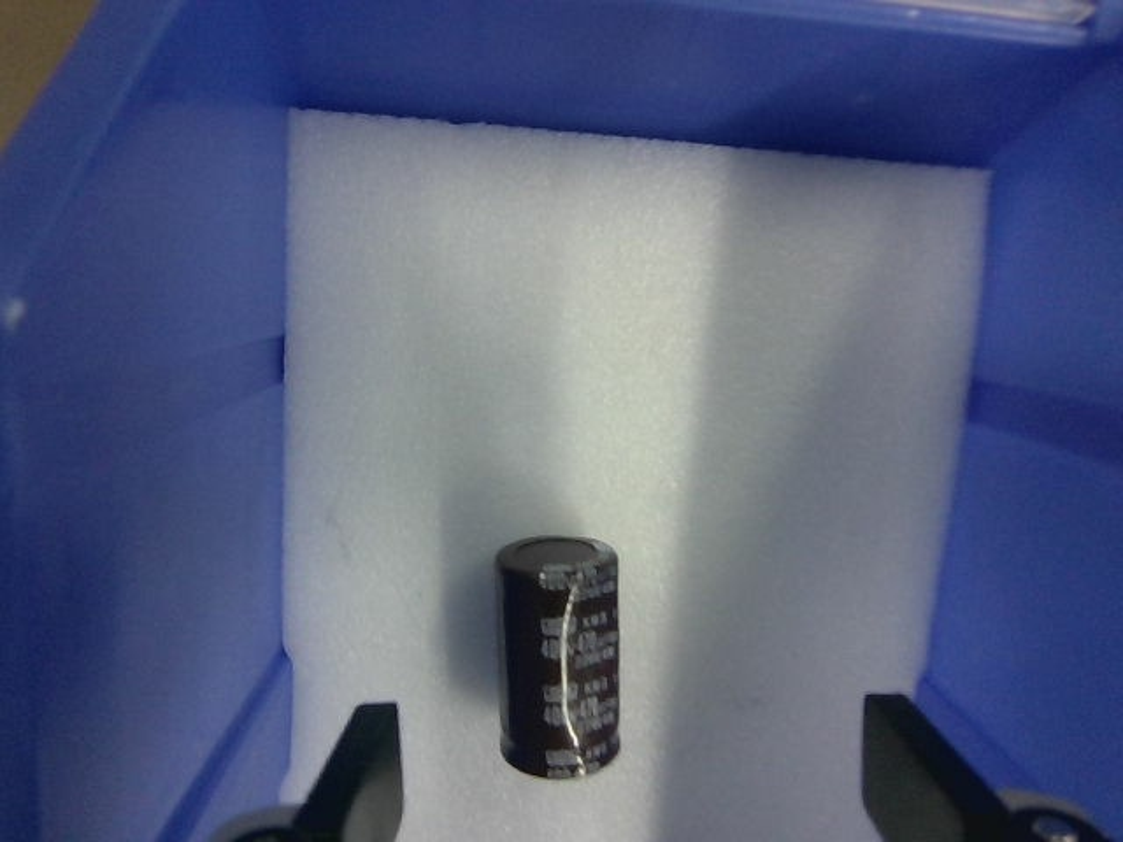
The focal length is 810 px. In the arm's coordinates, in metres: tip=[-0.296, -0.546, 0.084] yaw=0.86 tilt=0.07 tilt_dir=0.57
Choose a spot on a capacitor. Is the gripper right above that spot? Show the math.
Capacitor: pixel (558, 621)
Where the gripper would land: (605, 642)
Error right in the picture ≈ -0.012 m
Error up in the picture ≈ 0.007 m
Picture right, in the arm's axes = (cos(yaw), sin(yaw)) = (cos(0.86), sin(0.86)) = (0.652, 0.758)
Picture up, in the arm's axes = (-sin(yaw), cos(yaw)) = (-0.758, 0.652)
Move = error right · picture right + error up · picture up = -0.012 · (0.652, 0.758) + 0.007 · (-0.758, 0.652) = (-0.013, -0.005) m
Goal = tip + move = (-0.296, -0.546) + (-0.013, -0.005) = (-0.309, -0.551) m
Length of the move = √((-0.013)² + (-0.005)²) = 0.014 m
Lined up (within 0.02 m)? 0.014 < 0.02, so yes
